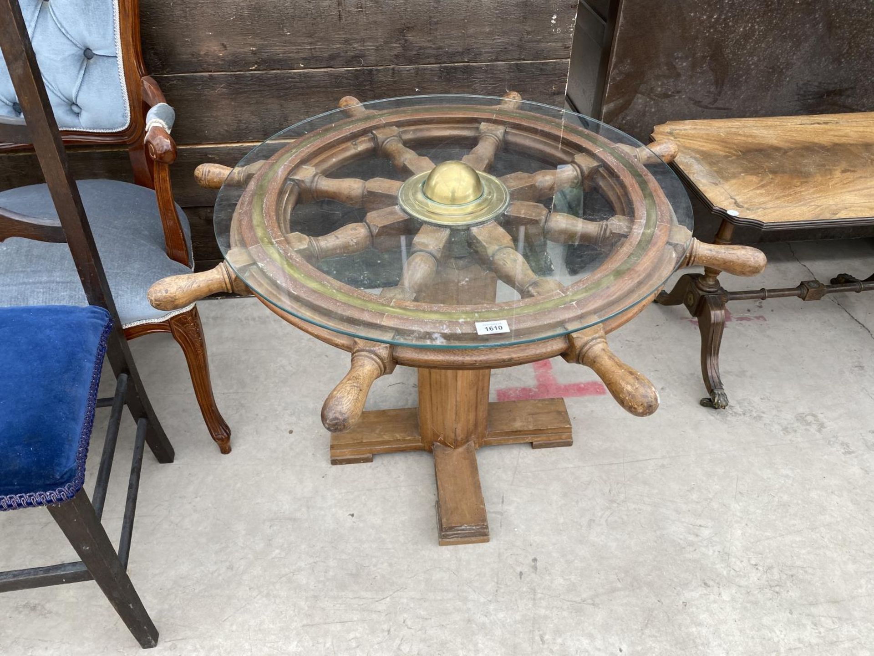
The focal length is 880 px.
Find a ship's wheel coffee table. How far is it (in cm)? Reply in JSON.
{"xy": [455, 264], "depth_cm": 129.4}
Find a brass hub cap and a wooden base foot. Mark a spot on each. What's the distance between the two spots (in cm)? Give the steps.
Brass hub cap: pixel (454, 196), depth ~ 137.5 cm
Wooden base foot: pixel (500, 430), depth ~ 181.0 cm
Gap in the image plane ~ 43.1 cm
Depth gap = 181.0 - 137.5 = 43.5 cm
Straight-line distance = sqrt(gap in the image plane**2 + depth gap**2) = sqrt(43.1**2 + 43.5**2) = 61.2 cm
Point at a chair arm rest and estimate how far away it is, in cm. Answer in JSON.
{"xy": [158, 122], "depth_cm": 156.3}
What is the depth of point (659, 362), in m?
2.049
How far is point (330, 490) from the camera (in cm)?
174.2
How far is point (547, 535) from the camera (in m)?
1.658
